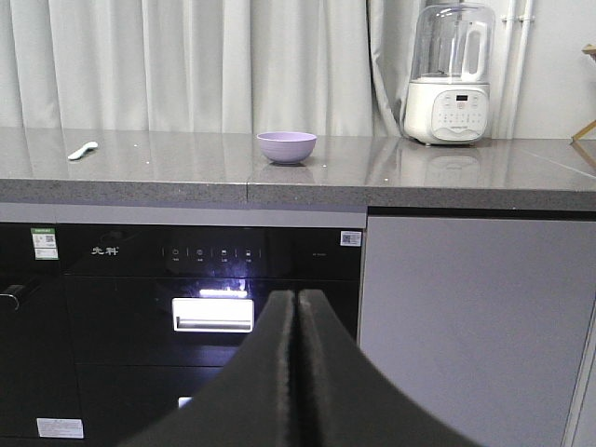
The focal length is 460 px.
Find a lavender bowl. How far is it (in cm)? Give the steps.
Pixel: (284, 148)
Endpoints: (261, 148), (313, 148)
Span in the image = 313 - 261 = 52 px
Actual span ≈ 11.2 cm
Distance = focal length * actual span / span in the image = 460 * 11.2 / 52 = 99.1 cm
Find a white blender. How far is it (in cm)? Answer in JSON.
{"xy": [448, 90], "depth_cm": 122.4}
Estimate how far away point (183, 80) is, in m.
1.455
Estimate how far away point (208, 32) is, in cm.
139.9
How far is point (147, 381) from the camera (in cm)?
101.3
